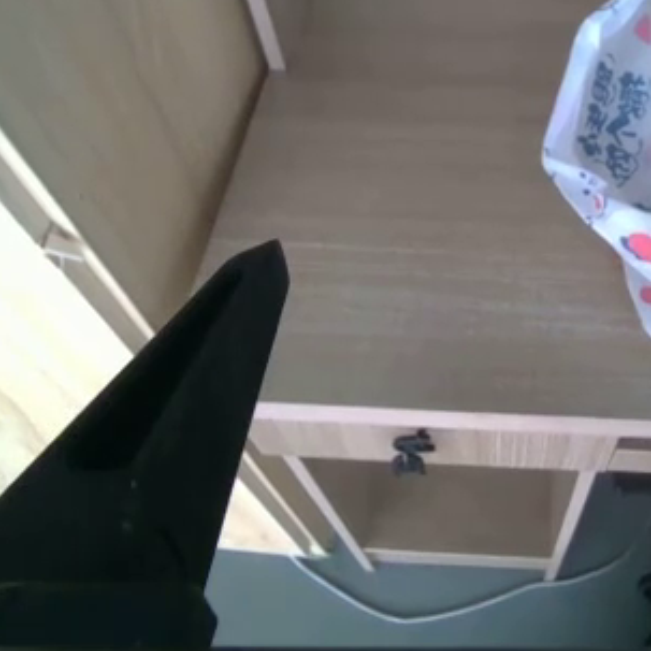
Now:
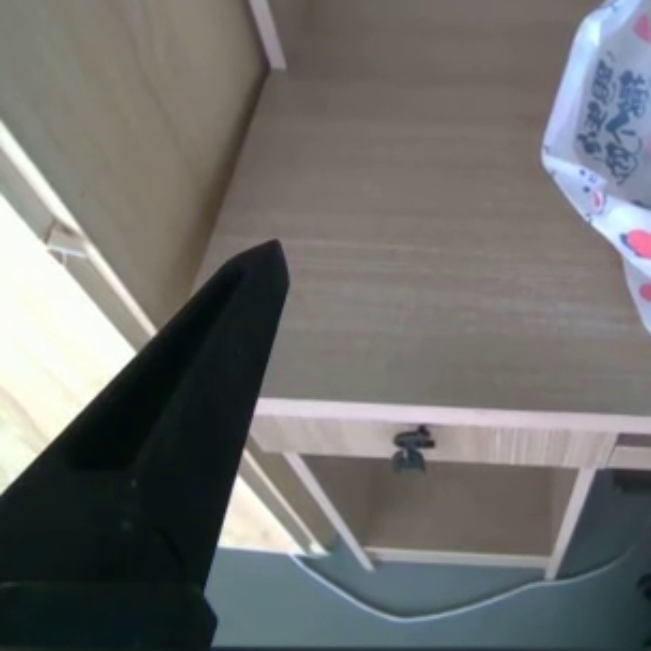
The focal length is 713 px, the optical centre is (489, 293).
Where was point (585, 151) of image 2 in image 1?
[585, 153]
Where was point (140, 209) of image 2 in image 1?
[138, 212]
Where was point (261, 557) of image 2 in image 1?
[260, 558]
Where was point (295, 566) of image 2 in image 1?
[295, 567]
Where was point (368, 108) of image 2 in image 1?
[367, 110]
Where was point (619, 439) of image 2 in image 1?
[620, 442]
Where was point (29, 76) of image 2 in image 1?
[25, 79]
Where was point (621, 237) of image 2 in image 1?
[622, 240]
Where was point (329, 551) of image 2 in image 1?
[329, 552]
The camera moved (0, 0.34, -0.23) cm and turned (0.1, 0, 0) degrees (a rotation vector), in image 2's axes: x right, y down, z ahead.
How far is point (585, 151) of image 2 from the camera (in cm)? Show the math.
In image 1: (585, 153)
Lens distortion: small
Without the rotation = (585, 153) rotated by (-0.1, 0, 0) degrees = (585, 154)
Disparity in y = 154 - 151 = 3 px, too small to triangulate
Estimated depth ≈ 54.3 cm
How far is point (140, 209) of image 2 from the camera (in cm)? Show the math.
In image 1: (138, 212)
Lens distortion: small
Without the rotation = (138, 212) rotated by (-0.1, 0, 0) degrees = (138, 213)
Disparity in y = 213 - 209 = 4 px, too small to triangulate
Estimated depth ≈ 48.5 cm
